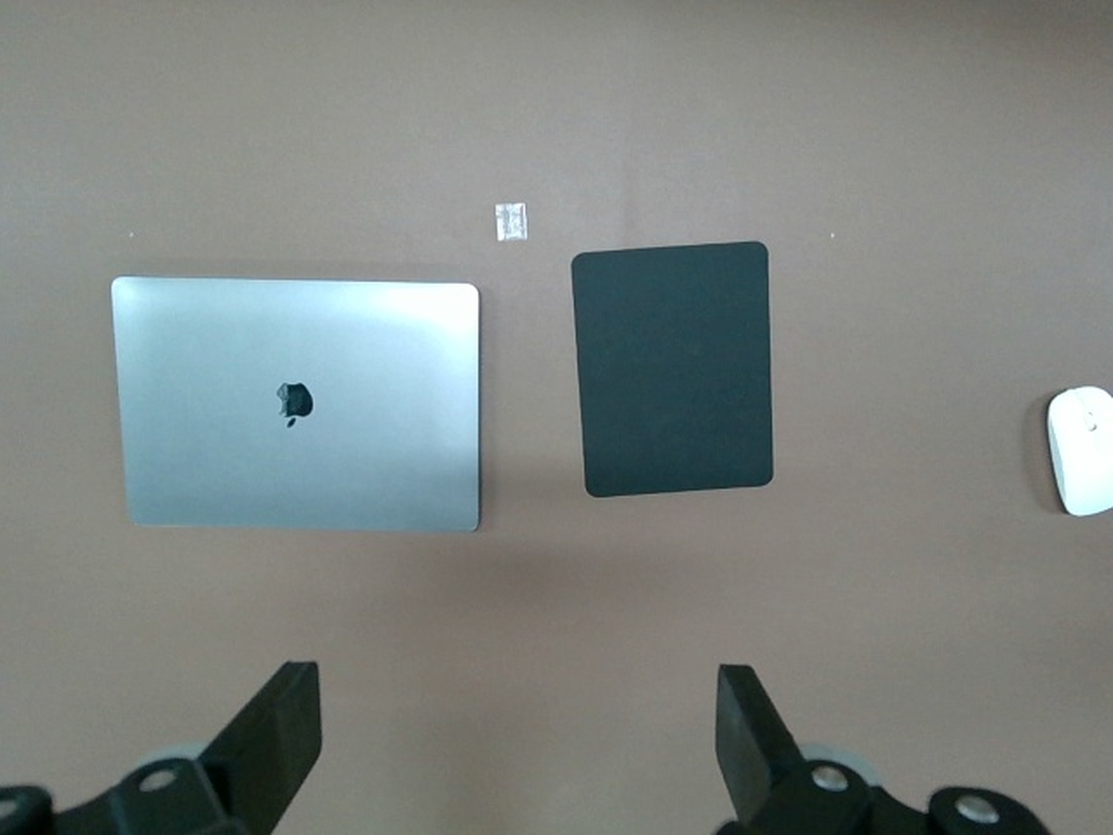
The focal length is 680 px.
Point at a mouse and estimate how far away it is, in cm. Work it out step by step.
Position in the image: (1082, 449)
Edge pixels: (1079, 388), (1079, 515)
Span in the image = 515 - 388 = 127 px
True span ≈ 11.1 cm
Depth = focal length * true span / span in the image = 680 * 11.1 / 127 = 59.4 cm
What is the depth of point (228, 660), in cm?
61.0
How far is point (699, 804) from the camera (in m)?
0.63
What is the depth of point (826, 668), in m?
0.61
